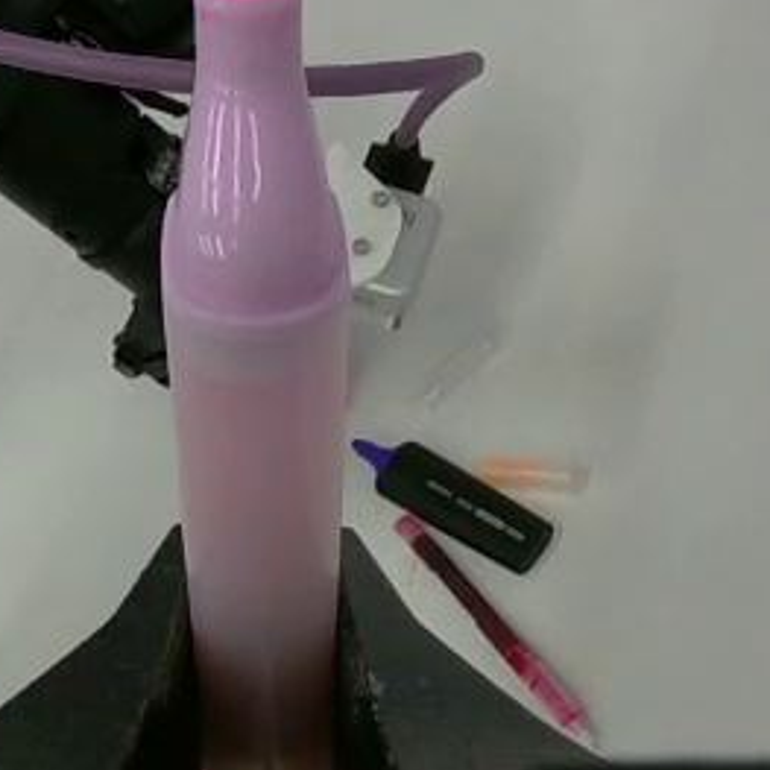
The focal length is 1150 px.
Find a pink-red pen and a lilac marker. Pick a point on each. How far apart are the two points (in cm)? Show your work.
Pink-red pen: at (502, 636), depth ≈ 42.7 cm
Lilac marker: at (256, 256), depth ≈ 8.2 cm
Offset across the image ≈ 13.1 cm
Depth offset = 42.7 - 8.2 = 34.5 cm
Straight-line distance = √(offset across the image² + depth offset²) = √(13.1² + 34.5²) = 36.9 cm
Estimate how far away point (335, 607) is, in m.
0.112
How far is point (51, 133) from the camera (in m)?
0.395
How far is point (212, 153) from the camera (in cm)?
8.2
